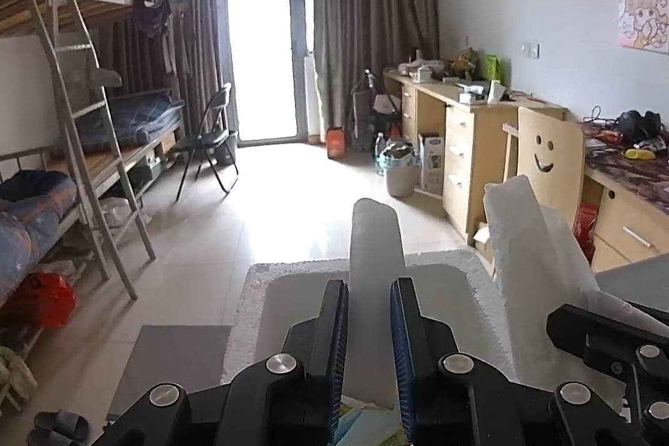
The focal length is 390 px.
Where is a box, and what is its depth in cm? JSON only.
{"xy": [432, 146], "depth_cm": 249.6}
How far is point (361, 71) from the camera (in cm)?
346.4
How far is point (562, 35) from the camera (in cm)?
170.9
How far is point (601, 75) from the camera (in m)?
1.481
